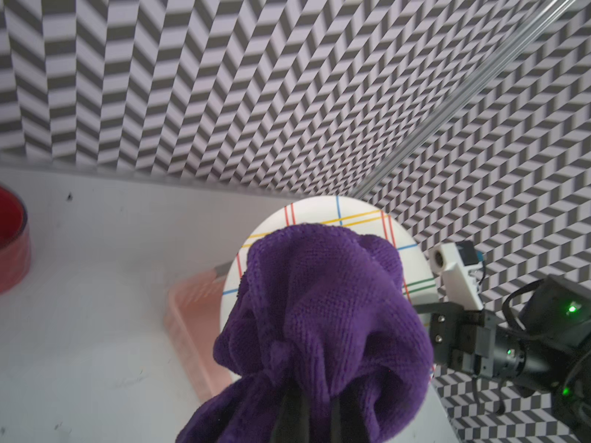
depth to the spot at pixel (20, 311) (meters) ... 0.264
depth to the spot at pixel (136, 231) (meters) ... 0.386
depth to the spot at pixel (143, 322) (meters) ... 0.326
